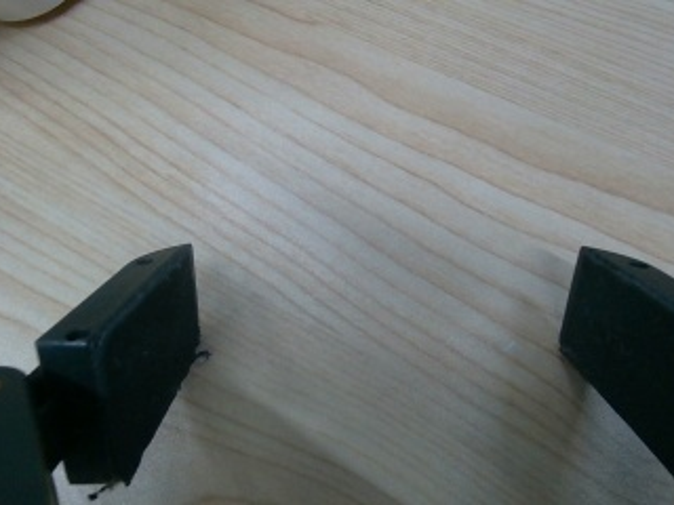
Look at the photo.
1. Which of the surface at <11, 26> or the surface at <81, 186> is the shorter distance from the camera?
The surface at <81, 186>.
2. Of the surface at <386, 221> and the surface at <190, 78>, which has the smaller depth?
The surface at <386, 221>.
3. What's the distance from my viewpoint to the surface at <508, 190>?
0.121m.
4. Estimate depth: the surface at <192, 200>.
0.119m.
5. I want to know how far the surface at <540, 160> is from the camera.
0.126m.
